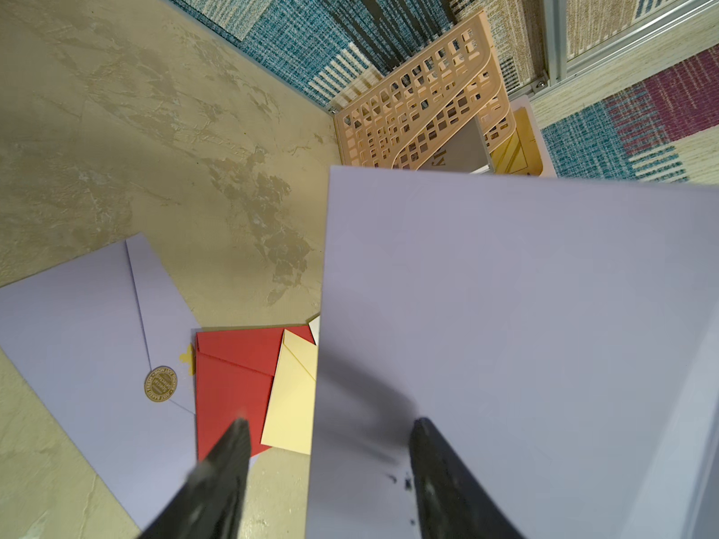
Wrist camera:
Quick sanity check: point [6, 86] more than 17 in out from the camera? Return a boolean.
False
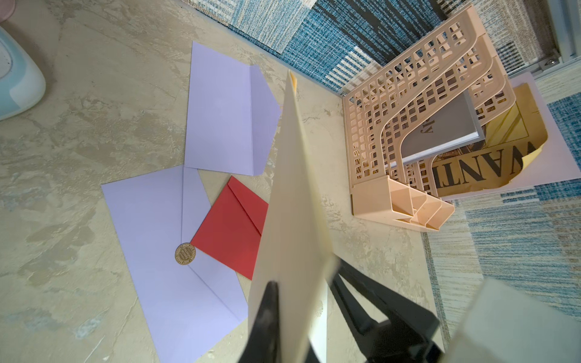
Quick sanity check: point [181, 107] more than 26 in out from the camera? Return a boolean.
False
